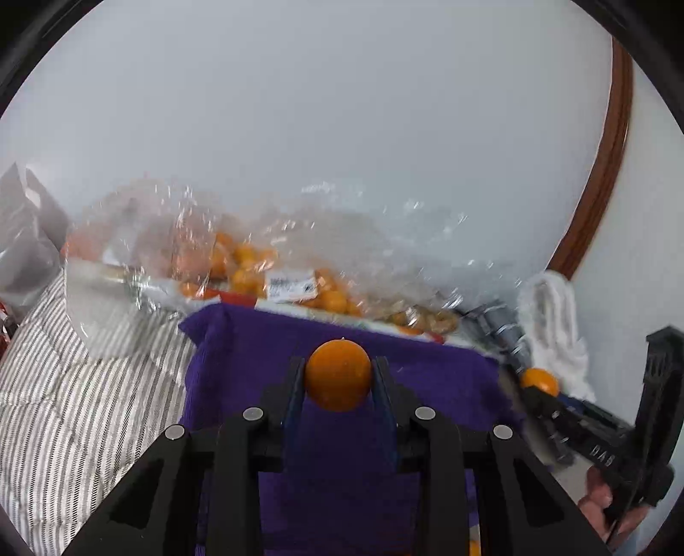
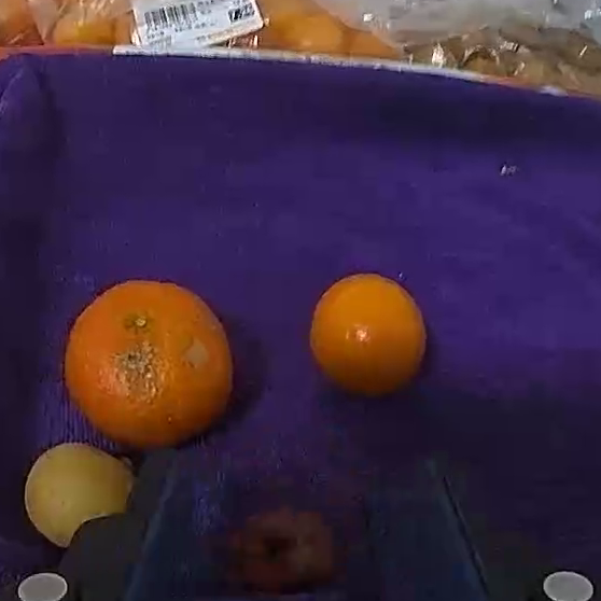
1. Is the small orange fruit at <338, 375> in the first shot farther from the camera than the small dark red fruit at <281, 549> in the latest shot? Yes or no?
No
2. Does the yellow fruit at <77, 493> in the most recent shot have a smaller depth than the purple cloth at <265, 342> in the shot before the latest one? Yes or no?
Yes
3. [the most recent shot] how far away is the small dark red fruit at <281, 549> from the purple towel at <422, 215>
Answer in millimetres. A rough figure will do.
149 mm
